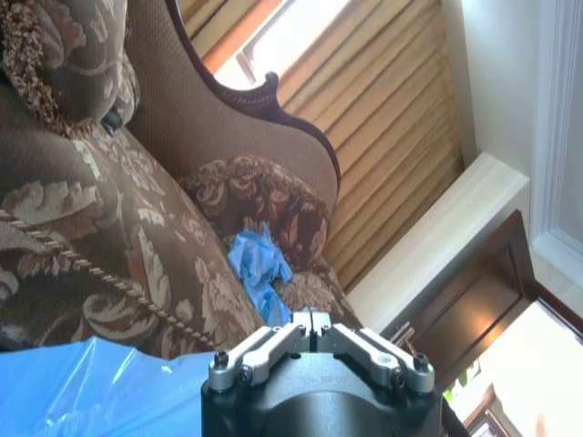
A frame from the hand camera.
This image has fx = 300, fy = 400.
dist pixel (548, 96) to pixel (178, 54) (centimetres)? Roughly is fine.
The distance is about 233 centimetres.
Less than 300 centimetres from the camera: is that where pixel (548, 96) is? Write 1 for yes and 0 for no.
1
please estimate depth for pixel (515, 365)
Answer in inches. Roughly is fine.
Close to 102 inches.
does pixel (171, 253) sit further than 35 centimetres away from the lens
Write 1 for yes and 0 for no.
1
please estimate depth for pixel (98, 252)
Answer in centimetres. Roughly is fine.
Depth: 54 centimetres.
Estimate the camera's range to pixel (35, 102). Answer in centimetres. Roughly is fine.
It's roughly 50 centimetres from the lens.
